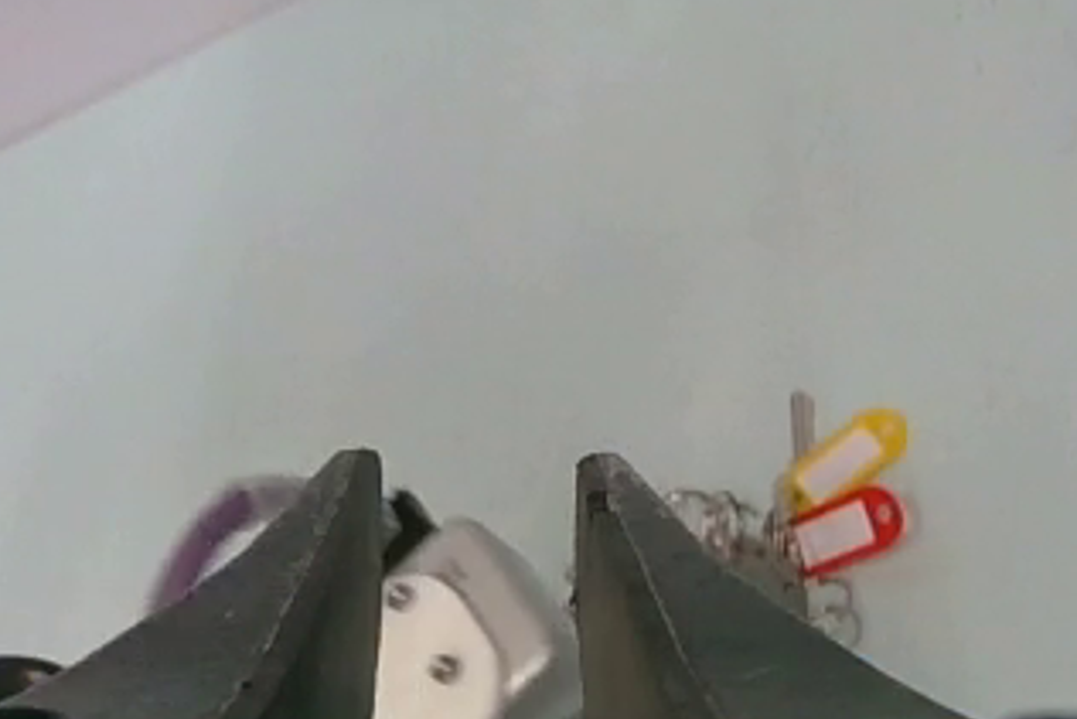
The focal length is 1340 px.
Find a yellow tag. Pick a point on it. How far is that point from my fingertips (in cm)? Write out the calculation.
Where the fingertips would meet: pixel (474, 487), depth ≈ 14.9 cm
Yellow tag: pixel (867, 444), depth ≈ 46.4 cm
Forward = object depth - fingertip depth = 46.4 - 14.9 = 31.5 cm
Right of the fingertips ≈ 13.4 cm
Down from the fingertips ≈ 2.1 cm
Distance = sqrt(forward^2 + right^2 + down^2) = sqrt(31.5^2 + 13.4^2 + 2.1^2) = 34.3 cm
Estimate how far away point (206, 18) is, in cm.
88.2
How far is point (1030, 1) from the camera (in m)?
0.523
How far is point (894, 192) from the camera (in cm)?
51.4
